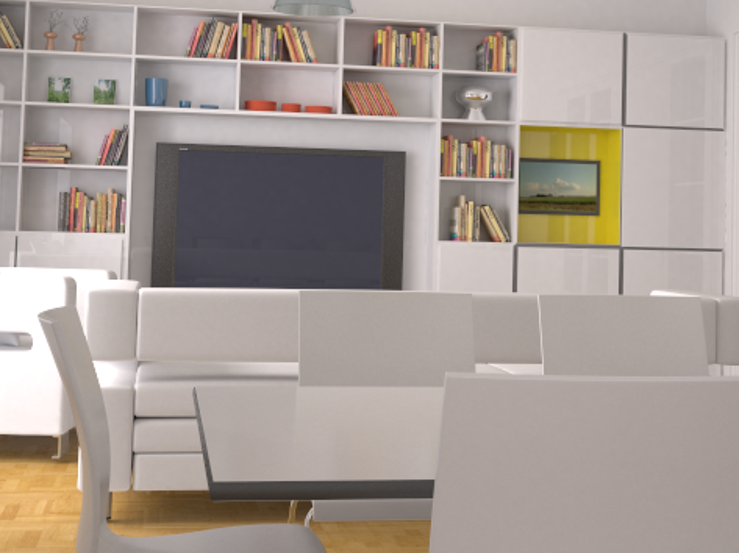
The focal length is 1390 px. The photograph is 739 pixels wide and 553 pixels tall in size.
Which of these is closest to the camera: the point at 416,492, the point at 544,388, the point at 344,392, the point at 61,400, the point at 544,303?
the point at 544,388

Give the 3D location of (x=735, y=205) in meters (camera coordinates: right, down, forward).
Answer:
(2.47, -0.48, 9.25)

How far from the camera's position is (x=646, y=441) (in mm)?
1738

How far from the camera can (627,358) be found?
384cm

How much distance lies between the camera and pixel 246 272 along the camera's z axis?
30.3 feet

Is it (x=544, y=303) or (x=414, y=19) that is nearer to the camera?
(x=544, y=303)

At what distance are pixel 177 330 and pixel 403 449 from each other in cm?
285

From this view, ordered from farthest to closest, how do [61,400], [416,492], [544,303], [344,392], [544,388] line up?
[61,400]
[544,303]
[344,392]
[416,492]
[544,388]

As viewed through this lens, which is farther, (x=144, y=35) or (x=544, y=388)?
(x=144, y=35)

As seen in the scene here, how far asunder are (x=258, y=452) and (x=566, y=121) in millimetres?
7194

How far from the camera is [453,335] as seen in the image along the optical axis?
3.76m

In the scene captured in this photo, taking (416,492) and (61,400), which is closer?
(416,492)

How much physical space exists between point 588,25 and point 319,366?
6.53m

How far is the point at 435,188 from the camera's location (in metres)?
9.19

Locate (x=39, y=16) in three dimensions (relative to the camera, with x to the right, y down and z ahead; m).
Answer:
(-2.15, -1.70, 9.04)

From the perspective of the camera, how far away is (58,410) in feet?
21.0

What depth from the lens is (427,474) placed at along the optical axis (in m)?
2.18

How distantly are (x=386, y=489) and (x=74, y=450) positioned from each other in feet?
16.1

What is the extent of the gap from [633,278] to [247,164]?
2715 millimetres

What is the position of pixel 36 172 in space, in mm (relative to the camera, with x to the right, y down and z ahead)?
(-2153, -680, 9075)

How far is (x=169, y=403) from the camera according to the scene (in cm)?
518

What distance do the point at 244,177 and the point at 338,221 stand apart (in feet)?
2.26

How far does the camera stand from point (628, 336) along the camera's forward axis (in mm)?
3856
